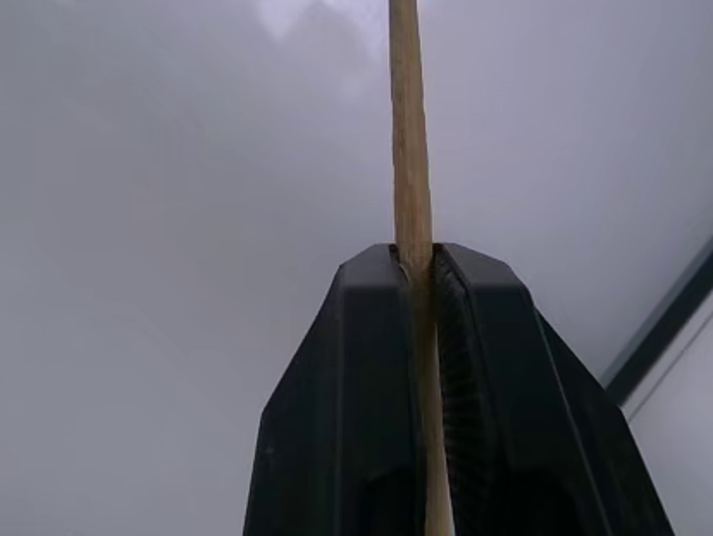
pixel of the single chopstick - 403,107
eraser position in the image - Not in frame.
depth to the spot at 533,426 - 6.5 centimeters.
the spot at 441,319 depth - 8.7 centimeters.
